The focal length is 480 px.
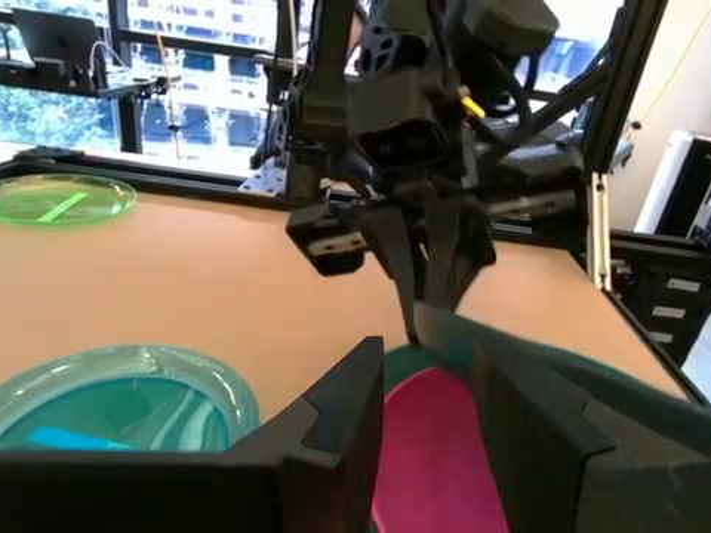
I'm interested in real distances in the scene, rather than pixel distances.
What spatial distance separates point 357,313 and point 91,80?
5.650 ft

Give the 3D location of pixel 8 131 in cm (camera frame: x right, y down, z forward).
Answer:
(-182.9, -71.5, 262.1)

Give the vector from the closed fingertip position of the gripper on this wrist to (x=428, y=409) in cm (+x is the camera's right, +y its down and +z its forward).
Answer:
(2.9, 6.8, 18.4)

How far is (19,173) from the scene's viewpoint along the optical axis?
0.626 m

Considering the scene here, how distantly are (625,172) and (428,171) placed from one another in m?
2.346

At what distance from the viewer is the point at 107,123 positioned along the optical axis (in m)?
2.201

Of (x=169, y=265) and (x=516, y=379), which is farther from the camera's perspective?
(x=169, y=265)

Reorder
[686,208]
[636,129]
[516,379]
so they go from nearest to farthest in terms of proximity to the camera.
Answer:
[516,379] → [686,208] → [636,129]

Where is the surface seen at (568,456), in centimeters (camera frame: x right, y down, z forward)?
(2.8, 2.5, 6.1)

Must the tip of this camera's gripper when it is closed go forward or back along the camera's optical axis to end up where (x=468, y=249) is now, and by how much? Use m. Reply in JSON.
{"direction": "forward", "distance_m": 0.167}

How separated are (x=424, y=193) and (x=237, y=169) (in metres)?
0.478

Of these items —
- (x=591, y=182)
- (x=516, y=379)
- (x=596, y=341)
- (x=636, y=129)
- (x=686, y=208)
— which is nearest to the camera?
(x=516, y=379)

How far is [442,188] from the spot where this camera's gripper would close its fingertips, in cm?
18.9

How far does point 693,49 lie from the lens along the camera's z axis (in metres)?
1.982

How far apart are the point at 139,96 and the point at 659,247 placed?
2.005 m

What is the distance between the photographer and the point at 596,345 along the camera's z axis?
0.423m

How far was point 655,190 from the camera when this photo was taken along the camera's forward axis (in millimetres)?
1459

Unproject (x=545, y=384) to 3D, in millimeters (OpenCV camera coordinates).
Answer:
(32, 20, 78)

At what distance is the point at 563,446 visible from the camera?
6.2 cm

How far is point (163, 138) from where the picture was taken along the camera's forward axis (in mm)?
2283

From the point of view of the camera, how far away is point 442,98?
0.260 meters

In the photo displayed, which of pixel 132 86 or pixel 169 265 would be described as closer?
pixel 169 265

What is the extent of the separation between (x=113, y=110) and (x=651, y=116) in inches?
95.10

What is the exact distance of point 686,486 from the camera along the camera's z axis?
0.133 feet

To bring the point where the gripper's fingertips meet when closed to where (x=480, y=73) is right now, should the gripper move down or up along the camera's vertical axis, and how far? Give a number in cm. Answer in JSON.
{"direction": "up", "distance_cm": 14.0}

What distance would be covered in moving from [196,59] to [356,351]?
247.2cm

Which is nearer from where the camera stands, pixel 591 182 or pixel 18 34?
pixel 591 182
